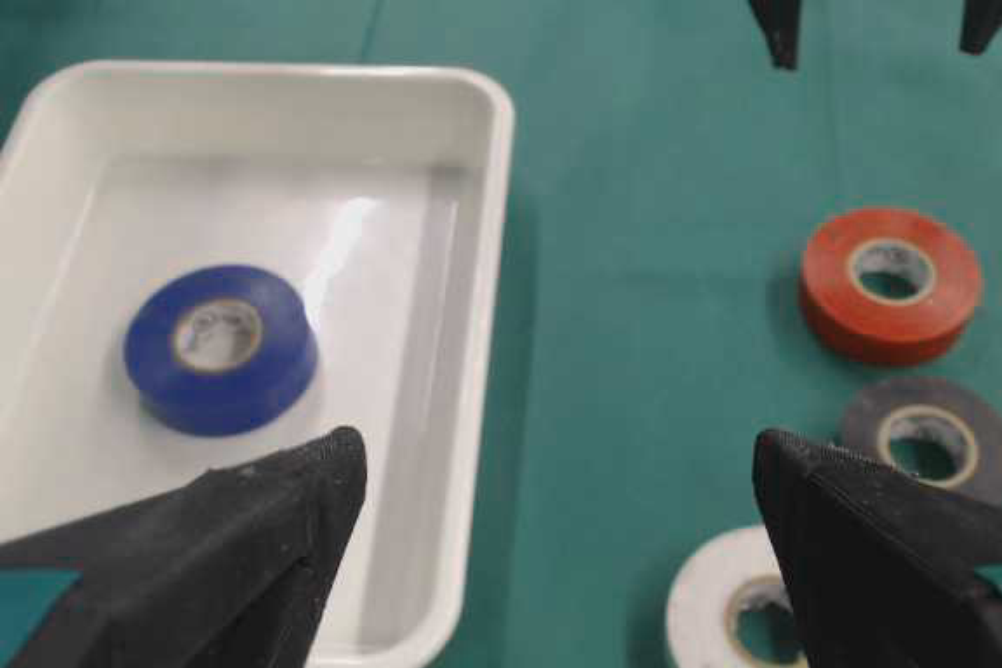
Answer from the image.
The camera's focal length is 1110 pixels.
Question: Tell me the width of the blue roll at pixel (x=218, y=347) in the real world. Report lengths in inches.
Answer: I'd put it at 3 in.

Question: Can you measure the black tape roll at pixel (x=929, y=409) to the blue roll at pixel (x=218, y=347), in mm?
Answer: They're about 293 mm apart.

